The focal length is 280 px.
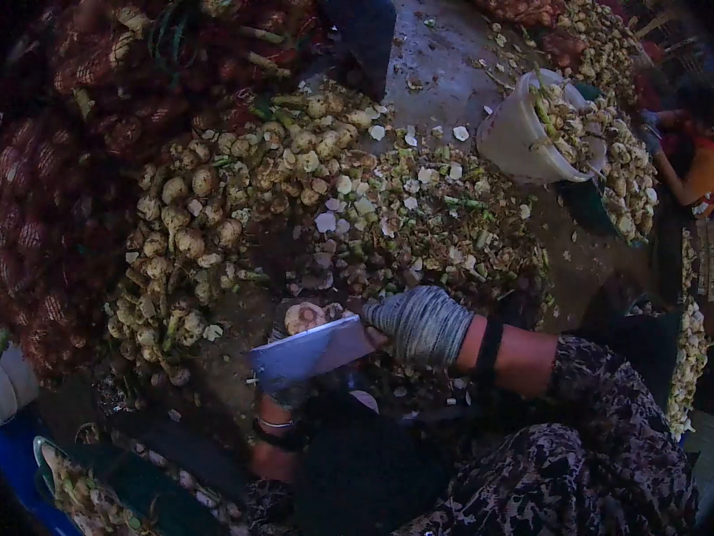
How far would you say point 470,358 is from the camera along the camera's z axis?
0.896ft

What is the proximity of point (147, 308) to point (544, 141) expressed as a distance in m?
0.848

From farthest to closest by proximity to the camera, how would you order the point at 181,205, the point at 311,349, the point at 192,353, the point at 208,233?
the point at 192,353 > the point at 208,233 > the point at 181,205 > the point at 311,349

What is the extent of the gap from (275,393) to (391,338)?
0.479 ft

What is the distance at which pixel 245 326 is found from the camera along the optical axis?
0.560 meters

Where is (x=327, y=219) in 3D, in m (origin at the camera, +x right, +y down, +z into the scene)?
(-0.060, -0.100, 0.556)

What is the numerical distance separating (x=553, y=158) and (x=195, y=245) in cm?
68.0

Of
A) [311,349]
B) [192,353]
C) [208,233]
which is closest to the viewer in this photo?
[311,349]

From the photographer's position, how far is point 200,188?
43.1 cm

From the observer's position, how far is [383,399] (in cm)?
59.4

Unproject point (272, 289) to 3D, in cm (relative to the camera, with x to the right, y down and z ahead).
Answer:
(-18.0, 4.5, 56.1)

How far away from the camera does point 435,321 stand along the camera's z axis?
0.943 feet

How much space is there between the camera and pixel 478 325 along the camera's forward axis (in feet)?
0.933

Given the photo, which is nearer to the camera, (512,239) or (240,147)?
(240,147)

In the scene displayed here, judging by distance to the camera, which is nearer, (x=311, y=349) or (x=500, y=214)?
(x=311, y=349)

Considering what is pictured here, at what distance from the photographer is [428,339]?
0.283 metres

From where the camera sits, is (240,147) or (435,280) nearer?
(240,147)

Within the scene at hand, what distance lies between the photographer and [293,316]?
29.9 centimetres

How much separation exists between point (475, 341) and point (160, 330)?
0.586 metres

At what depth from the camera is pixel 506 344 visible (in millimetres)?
259

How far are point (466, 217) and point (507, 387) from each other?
0.398 m

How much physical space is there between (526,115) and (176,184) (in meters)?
0.666

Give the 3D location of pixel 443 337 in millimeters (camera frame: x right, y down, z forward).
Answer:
(94, 75, 281)
